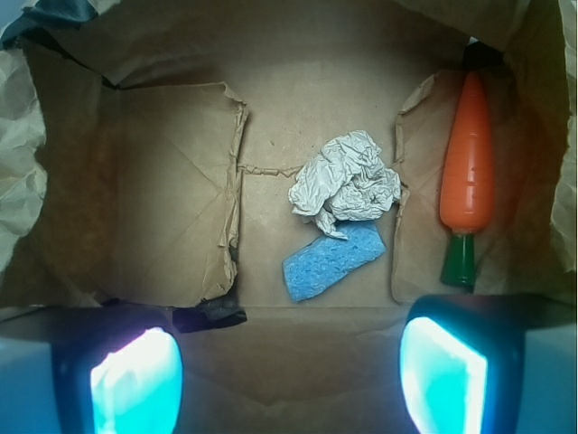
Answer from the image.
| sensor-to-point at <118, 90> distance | 19.9 cm |
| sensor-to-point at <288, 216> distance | 19.8 cm |
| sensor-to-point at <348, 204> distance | 16.1 cm |
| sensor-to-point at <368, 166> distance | 16.3 cm |
